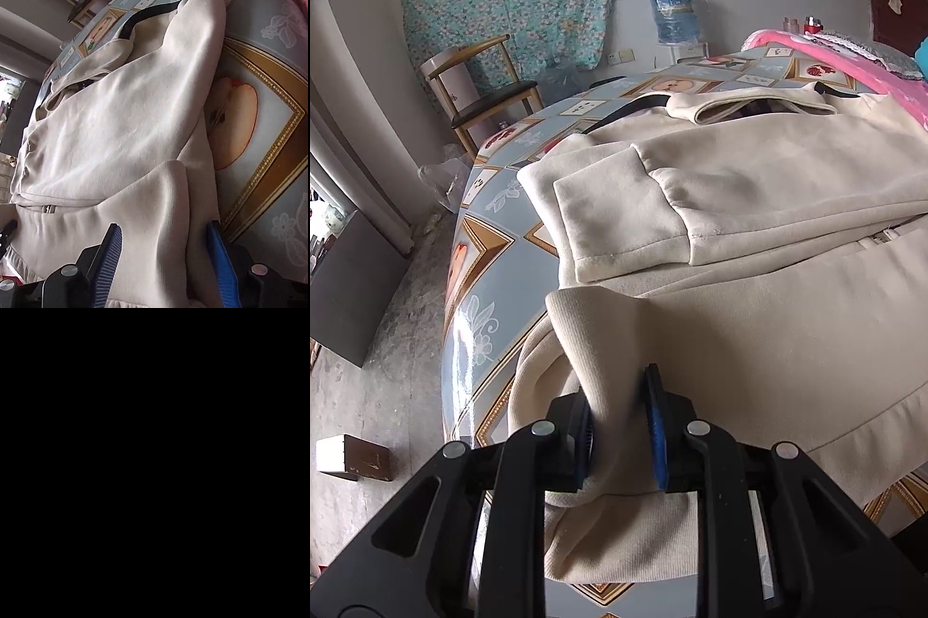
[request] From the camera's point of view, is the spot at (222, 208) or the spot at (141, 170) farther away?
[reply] the spot at (141, 170)
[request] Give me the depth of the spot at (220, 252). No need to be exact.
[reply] 80 millimeters
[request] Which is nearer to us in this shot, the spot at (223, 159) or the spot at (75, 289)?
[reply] the spot at (75, 289)
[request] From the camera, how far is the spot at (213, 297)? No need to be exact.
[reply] 87 millimeters
